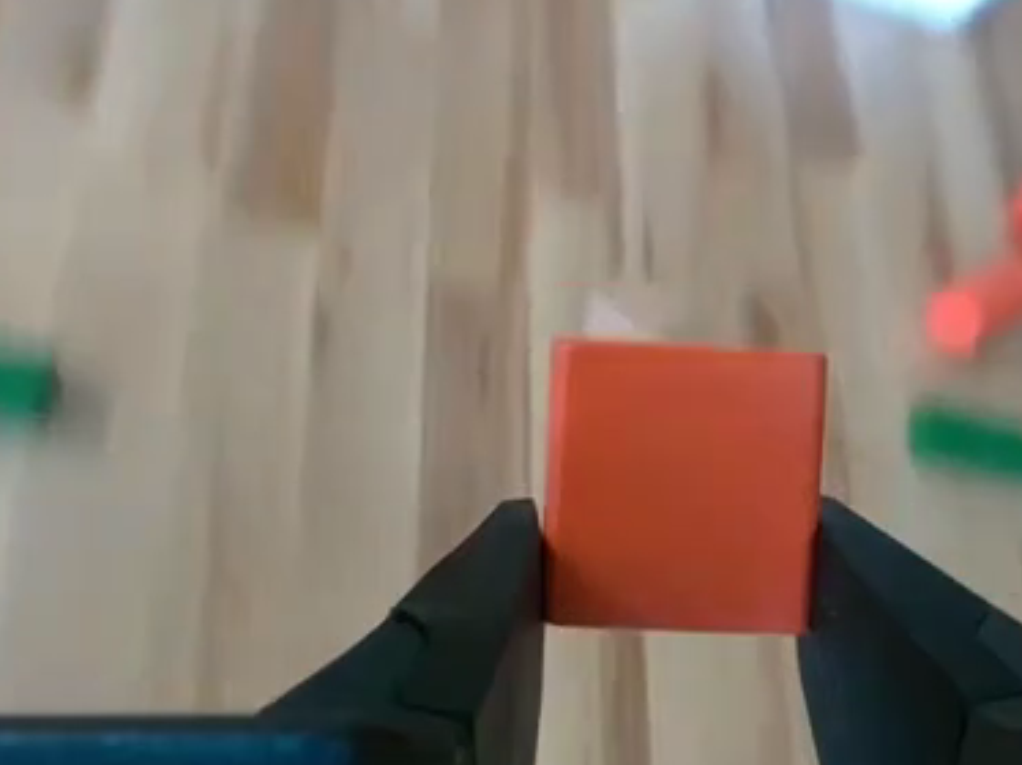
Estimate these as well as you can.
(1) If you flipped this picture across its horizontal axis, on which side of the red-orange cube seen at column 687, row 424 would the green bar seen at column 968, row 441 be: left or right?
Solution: right
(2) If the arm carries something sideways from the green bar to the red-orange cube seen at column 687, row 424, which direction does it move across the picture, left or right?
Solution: left
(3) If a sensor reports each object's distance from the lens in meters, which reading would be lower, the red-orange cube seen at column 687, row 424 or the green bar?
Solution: the red-orange cube
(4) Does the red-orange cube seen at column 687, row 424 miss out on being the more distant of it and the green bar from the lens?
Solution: yes
